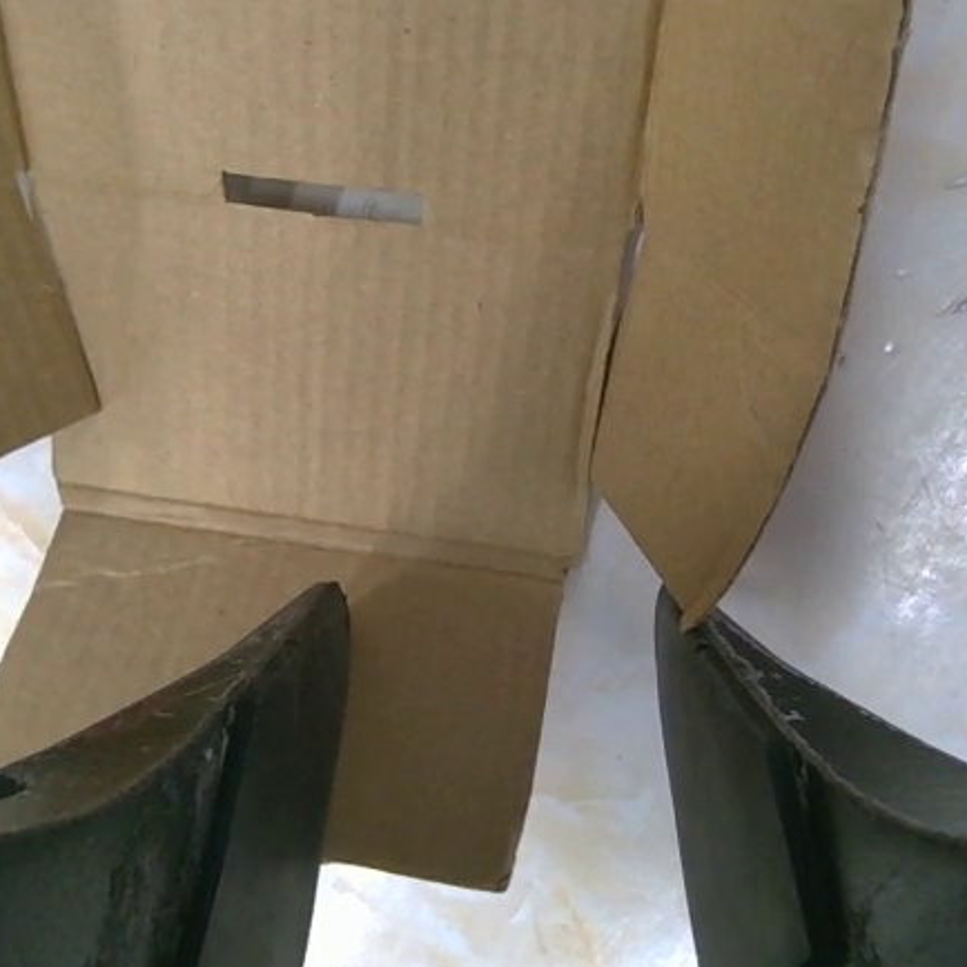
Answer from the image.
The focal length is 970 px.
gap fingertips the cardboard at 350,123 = 0.08 m
